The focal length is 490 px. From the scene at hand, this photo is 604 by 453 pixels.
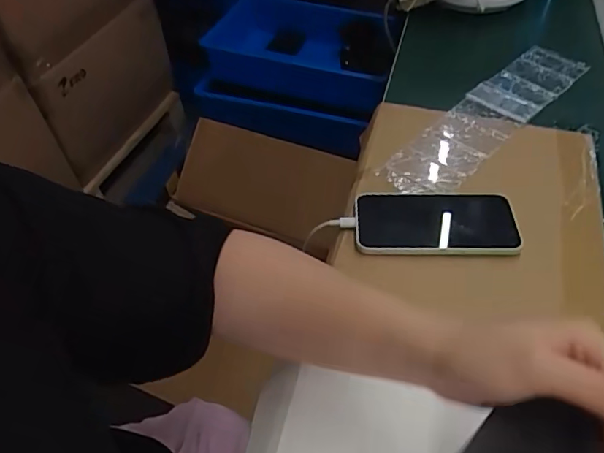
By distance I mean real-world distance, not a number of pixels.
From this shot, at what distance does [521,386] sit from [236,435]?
0.370m

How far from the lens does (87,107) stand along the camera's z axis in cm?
159.7

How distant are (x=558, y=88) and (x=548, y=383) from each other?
58.1 centimetres

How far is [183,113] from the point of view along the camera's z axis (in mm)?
2138

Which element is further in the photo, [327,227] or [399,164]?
[399,164]

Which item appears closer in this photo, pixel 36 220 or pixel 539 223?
pixel 36 220

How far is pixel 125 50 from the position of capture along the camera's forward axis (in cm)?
188.8

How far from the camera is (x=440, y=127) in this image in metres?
0.623

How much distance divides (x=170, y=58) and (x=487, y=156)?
1.898m

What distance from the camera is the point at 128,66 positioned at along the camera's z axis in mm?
1881

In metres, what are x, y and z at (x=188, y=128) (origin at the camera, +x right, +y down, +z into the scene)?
(-0.490, -0.422, 2.130)

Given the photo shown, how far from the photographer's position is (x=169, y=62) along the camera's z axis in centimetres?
211.9

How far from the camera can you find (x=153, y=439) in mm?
499

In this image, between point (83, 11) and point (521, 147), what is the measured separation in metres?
1.617

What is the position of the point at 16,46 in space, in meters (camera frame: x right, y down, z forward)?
(-0.833, -0.526, 1.438)

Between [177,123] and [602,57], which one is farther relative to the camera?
[177,123]

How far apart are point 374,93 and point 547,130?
49.2 centimetres

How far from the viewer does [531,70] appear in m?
0.718

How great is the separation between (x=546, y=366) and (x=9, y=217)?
0.929 feet

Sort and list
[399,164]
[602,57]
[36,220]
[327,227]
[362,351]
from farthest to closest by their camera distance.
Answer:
[602,57], [399,164], [327,227], [362,351], [36,220]

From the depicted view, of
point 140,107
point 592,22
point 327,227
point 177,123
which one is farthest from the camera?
point 177,123

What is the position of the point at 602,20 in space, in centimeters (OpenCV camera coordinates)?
(48.8, -33.4, 79.5)

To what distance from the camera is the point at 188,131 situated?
2.139 metres
